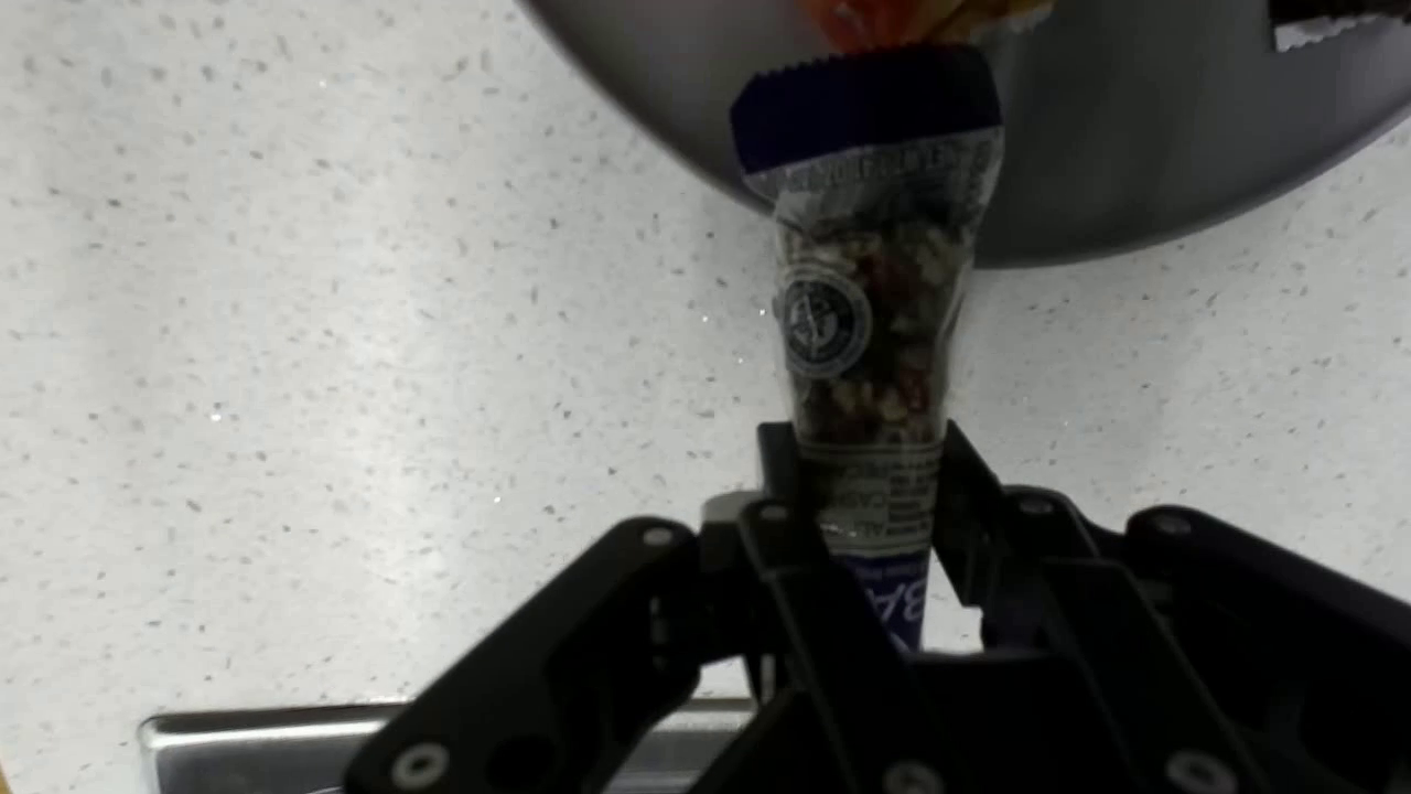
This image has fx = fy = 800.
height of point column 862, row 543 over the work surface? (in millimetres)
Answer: 76 millimetres
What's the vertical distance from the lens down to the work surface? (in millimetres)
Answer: 191 millimetres
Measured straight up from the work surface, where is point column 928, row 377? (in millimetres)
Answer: 72 millimetres
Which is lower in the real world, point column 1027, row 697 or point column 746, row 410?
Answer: point column 746, row 410
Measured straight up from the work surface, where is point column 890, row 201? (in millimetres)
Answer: 67 millimetres
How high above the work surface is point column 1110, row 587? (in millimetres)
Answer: 121 millimetres
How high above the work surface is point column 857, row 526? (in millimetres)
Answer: 75 millimetres
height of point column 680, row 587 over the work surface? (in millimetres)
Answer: 100 millimetres
